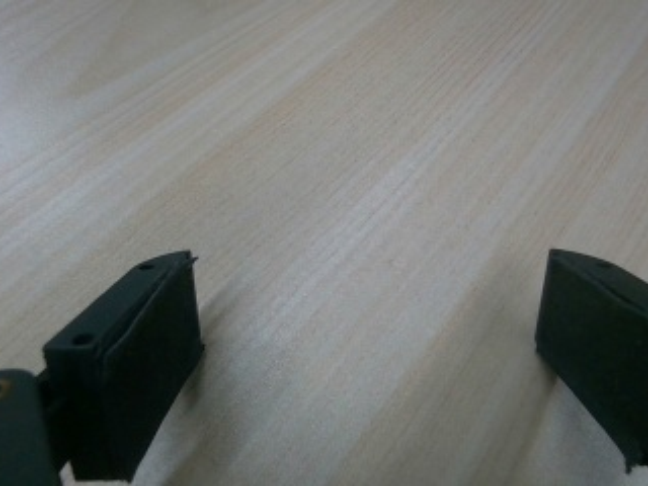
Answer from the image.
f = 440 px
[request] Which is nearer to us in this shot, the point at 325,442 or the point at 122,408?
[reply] the point at 122,408
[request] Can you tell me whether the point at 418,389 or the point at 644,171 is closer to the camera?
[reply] the point at 418,389
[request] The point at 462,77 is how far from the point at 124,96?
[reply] 11.0 centimeters
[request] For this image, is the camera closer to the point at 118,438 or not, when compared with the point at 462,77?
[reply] yes
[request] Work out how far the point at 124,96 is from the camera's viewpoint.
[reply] 14.2 centimeters
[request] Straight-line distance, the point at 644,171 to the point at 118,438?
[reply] 14.6 centimeters
